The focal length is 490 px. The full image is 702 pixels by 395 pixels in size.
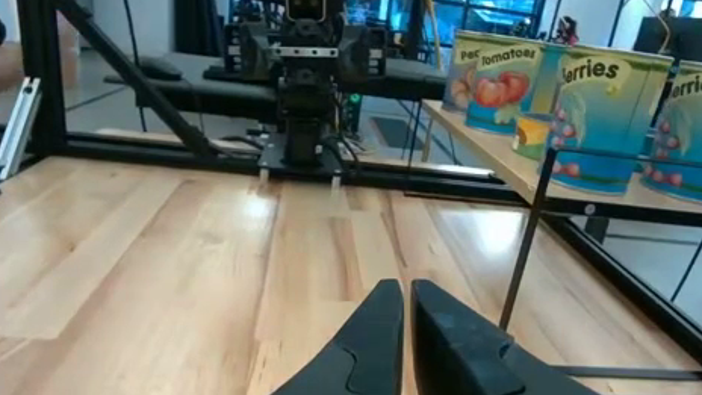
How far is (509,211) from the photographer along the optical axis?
75.0 centimetres

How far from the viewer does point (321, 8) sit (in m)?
0.565

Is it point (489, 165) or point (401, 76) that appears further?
point (401, 76)

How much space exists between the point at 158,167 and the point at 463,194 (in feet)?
1.536

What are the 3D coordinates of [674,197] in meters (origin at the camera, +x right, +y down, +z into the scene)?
(0.248, 0.000, 0.367)

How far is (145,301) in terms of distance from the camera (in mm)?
404

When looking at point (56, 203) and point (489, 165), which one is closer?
point (489, 165)

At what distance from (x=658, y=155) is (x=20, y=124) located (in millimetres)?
730

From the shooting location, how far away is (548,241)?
0.647 metres

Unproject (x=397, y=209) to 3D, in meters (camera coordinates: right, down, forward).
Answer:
(0.065, 0.017, 0.684)

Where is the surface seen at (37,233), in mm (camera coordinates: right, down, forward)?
(-313, 36, 492)

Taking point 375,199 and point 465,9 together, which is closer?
point 375,199

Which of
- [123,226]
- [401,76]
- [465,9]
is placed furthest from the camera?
[465,9]

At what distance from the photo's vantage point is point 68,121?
83.0 cm

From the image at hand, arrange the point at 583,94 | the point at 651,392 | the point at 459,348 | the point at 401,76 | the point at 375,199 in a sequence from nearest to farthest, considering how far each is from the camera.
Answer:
the point at 459,348, the point at 583,94, the point at 651,392, the point at 375,199, the point at 401,76

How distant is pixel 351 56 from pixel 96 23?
1.253 ft

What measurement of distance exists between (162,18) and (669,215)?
487.6 cm

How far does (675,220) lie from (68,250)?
0.516 metres

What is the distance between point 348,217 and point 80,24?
43.9 centimetres

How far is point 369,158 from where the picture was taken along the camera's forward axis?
0.859 m

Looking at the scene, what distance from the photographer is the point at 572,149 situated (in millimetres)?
326

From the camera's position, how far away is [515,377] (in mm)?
62

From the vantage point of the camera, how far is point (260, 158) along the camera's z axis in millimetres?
764
